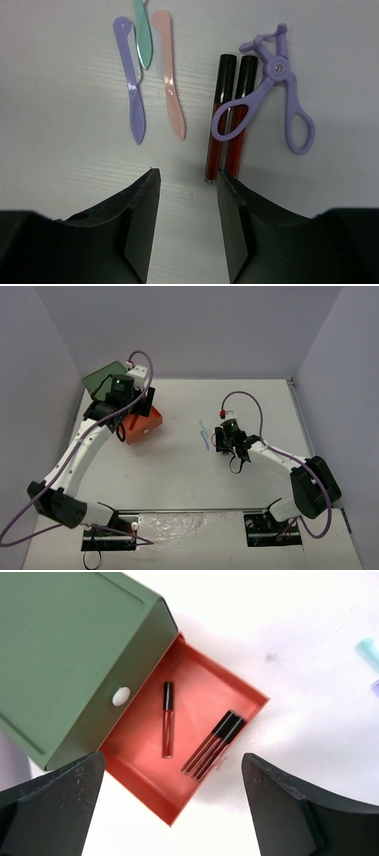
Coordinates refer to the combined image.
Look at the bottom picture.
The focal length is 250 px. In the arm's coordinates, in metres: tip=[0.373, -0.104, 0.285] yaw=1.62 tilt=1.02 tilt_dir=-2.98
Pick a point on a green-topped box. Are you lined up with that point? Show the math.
Green-topped box: pixel (57, 655)
Where the gripper would land if lowered straight down: (203, 758)
Error right in the picture: about -0.122 m
Error up in the picture: about 0.094 m
Picture right, in the arm's axes = (cos(yaw), sin(yaw)) = (cos(1.62), sin(1.62)) = (-0.049, 0.999)
Picture up, in the arm's axes = (-sin(yaw), cos(yaw)) = (-0.999, -0.049)
Move = error right * picture right + error up * picture up = -0.122 * (-0.049, 0.999) + 0.094 * (-0.999, -0.049) = (-0.088, -0.126) m
Target = tip + move = (0.373, -0.104) + (-0.088, -0.126) = (0.285, -0.230) m
Length of the move = sqrt((-0.088)^2 + (-0.126)^2) = 0.154 m
Lined up (within 0.02 m)? 0.154 >= 0.02, so no
